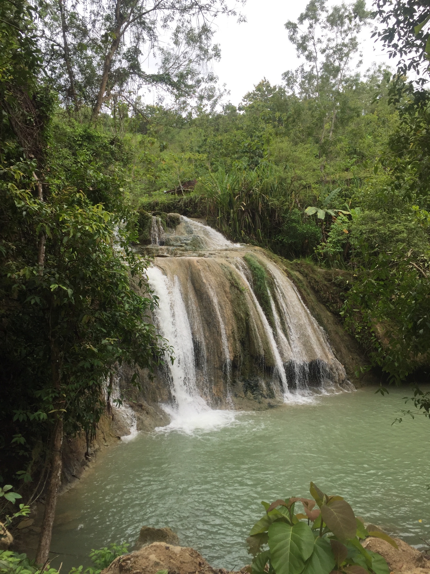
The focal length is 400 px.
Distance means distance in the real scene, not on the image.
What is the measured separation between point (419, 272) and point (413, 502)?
120 inches

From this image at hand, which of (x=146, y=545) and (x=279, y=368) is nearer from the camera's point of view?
(x=146, y=545)

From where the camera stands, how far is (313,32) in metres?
28.9

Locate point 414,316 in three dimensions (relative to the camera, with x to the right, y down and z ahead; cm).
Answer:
(165, 25, 330)

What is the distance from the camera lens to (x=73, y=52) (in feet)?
40.1

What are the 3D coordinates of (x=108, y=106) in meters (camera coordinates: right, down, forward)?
(-3.61, -6.09, 13.45)

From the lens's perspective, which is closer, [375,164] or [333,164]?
[375,164]

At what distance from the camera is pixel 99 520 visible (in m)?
4.66

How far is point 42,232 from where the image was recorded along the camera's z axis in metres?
3.74

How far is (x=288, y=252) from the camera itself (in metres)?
16.0

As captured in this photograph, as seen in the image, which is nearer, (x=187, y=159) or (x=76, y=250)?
(x=76, y=250)

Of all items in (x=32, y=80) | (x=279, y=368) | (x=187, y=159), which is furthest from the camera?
(x=187, y=159)

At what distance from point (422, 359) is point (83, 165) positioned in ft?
33.9

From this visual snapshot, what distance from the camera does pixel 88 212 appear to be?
12.0 ft

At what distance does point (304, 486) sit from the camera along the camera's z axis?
213 inches

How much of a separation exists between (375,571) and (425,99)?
357 cm

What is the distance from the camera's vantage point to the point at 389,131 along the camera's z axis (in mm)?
19609

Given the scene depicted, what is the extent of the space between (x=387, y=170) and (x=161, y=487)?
12438 mm

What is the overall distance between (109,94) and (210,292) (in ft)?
26.4

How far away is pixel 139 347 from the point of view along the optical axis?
4316 mm

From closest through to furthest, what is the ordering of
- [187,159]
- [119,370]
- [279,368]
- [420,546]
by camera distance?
[420,546] < [119,370] < [279,368] < [187,159]

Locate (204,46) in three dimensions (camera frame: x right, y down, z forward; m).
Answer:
(-0.35, -8.04, 13.36)

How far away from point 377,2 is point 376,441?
657cm
